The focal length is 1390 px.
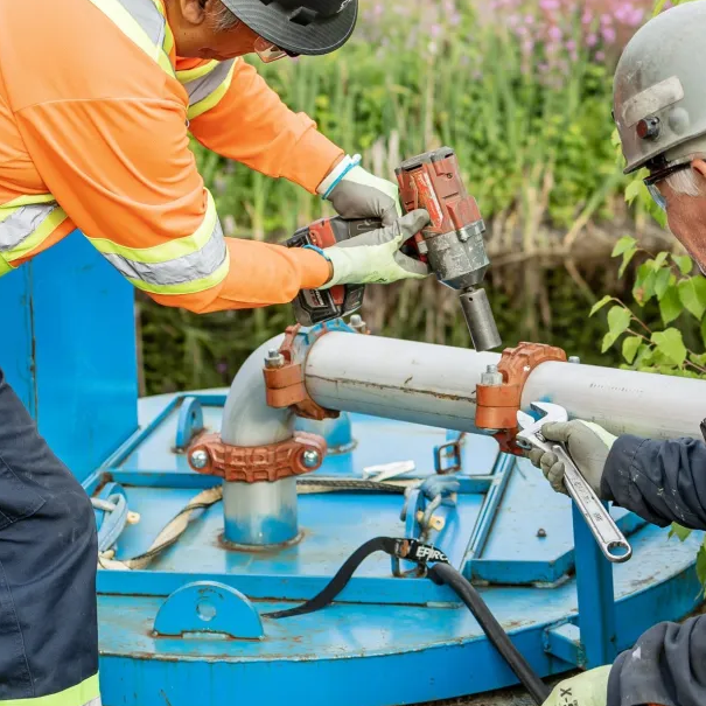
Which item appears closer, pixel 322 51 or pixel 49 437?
pixel 322 51

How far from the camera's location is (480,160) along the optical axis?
7743 mm

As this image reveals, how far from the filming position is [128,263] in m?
2.38

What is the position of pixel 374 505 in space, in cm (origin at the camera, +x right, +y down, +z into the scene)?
(5, 38, 345)

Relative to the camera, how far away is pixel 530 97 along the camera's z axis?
25.6ft

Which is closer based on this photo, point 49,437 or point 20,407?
point 20,407

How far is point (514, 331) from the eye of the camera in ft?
20.7

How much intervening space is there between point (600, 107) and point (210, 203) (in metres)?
5.83

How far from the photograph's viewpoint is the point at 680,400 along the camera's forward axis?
250cm

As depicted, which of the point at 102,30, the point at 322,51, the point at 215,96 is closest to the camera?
the point at 102,30

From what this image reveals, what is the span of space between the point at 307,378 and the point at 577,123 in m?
5.07

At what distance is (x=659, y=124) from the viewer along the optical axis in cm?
201

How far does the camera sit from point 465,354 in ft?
9.48

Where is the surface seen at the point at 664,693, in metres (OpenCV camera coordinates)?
(0.42, 0.46, 1.90)

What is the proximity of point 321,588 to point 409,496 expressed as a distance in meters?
0.36

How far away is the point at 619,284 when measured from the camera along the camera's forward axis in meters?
7.16

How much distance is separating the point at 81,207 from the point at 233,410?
3.09 ft

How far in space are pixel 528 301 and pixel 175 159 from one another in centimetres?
475

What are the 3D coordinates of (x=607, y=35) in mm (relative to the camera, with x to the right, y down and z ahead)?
(1479, -1845, 7956)

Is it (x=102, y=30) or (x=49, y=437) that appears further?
(x=49, y=437)

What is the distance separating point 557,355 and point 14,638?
1.15 m

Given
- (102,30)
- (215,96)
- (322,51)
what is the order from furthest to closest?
1. (215,96)
2. (322,51)
3. (102,30)

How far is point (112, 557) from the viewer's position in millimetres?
3183
